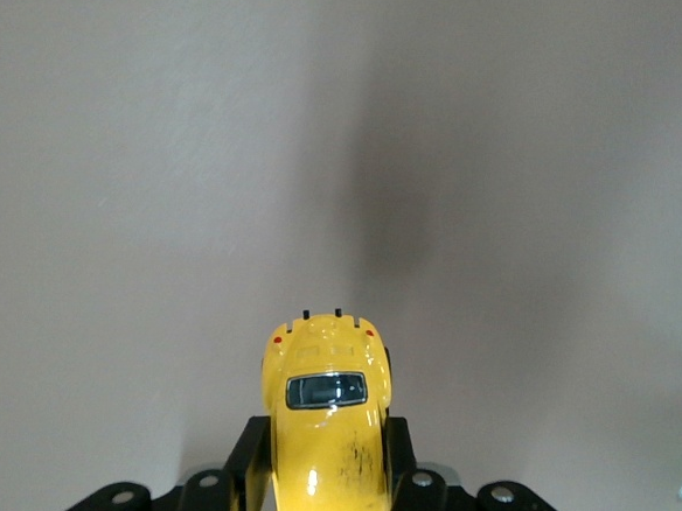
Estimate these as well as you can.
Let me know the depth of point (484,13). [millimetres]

306 mm

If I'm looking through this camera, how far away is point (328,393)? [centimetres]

14.5 cm

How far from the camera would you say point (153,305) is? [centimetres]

34.6 cm

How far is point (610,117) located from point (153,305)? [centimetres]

37.4 cm

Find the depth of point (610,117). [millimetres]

337 mm

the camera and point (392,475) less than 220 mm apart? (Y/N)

Y

